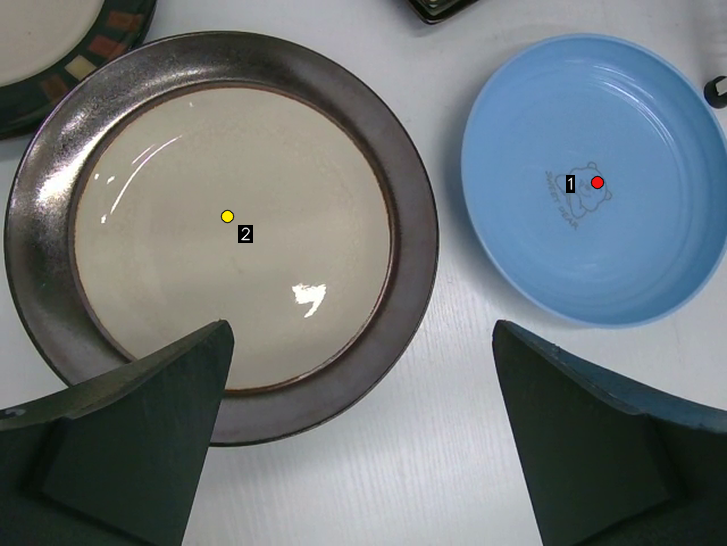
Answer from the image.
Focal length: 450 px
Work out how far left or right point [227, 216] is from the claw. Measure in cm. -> Close to 7.9 cm to the left.
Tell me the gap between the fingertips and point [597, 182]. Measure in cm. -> Approximately 25.1 cm.
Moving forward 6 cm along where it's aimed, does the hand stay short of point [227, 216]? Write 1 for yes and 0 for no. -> 1
